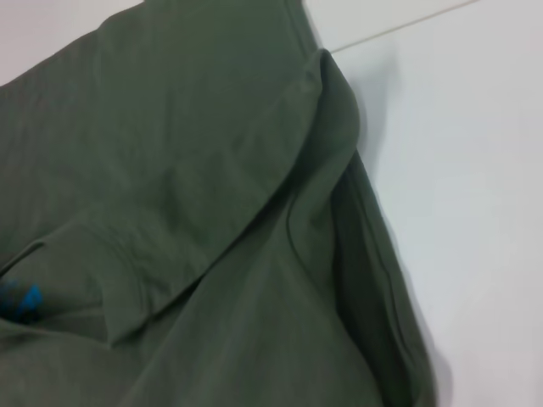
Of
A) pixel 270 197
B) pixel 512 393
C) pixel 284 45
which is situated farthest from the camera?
pixel 284 45

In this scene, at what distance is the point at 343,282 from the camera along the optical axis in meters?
0.265

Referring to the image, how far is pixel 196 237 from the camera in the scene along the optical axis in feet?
1.032

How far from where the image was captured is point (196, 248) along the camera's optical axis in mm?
312

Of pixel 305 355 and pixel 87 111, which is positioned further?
pixel 87 111

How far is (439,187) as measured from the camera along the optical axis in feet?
0.869

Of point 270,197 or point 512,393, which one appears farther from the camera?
point 270,197

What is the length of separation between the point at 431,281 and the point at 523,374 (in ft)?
0.178

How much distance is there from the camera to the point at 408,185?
0.273 metres

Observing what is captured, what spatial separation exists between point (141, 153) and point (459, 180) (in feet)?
0.741

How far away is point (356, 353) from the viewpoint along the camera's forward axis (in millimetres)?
240

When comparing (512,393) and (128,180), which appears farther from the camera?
(128,180)

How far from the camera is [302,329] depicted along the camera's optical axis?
25.1cm

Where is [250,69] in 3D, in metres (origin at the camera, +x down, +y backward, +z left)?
(-0.097, -0.366, 0.018)

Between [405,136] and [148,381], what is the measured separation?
0.644 feet

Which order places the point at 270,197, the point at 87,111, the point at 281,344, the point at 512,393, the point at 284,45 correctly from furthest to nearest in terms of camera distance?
the point at 87,111 → the point at 284,45 → the point at 270,197 → the point at 281,344 → the point at 512,393

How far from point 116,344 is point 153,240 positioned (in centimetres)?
6.6

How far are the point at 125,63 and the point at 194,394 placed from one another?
0.944 ft

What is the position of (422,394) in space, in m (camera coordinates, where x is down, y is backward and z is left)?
(0.083, -0.227, -0.064)

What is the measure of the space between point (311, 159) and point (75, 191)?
0.201 m

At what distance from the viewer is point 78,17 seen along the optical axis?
0.506 metres

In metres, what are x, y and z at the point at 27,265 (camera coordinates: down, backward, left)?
(0.042, -0.362, 0.174)

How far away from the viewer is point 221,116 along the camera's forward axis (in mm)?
359
